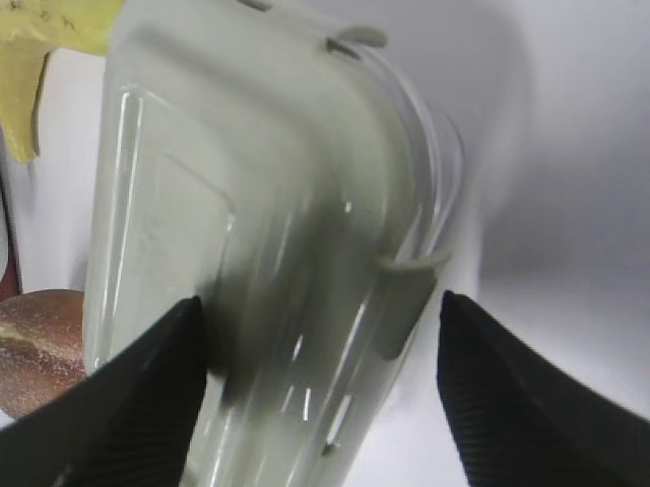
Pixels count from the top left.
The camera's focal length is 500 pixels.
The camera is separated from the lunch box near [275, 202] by 9.8 centimetres.
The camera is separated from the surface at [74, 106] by 27.4 centimetres.
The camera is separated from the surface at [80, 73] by 26.3 centimetres.
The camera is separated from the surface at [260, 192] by 10.0 centimetres.
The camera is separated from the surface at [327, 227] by 9.9 centimetres.
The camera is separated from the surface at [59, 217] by 31.3 centimetres.
